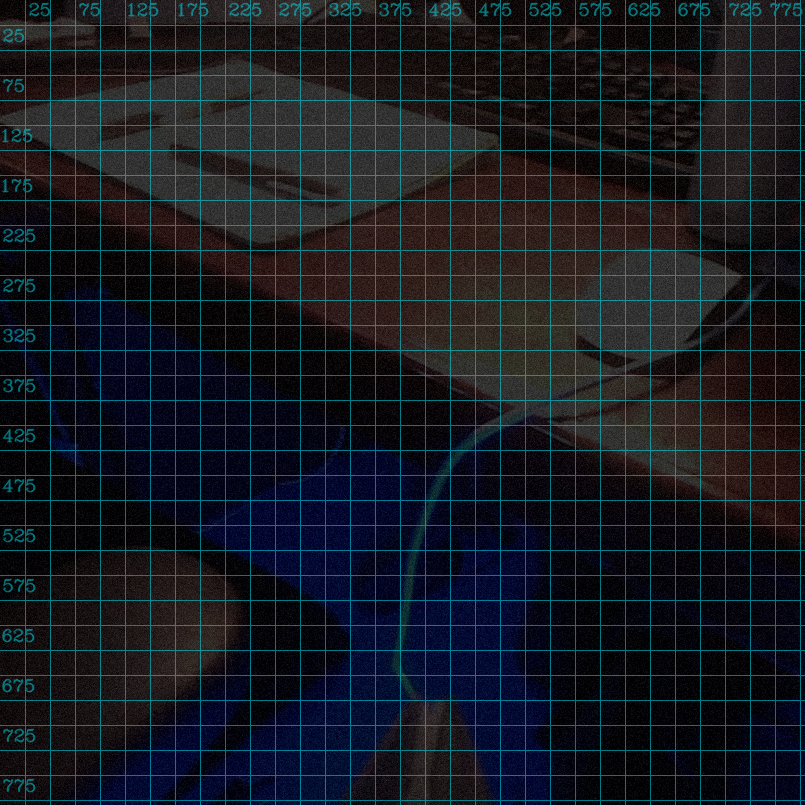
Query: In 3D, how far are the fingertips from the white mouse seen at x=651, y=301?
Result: approx. 31.0 cm
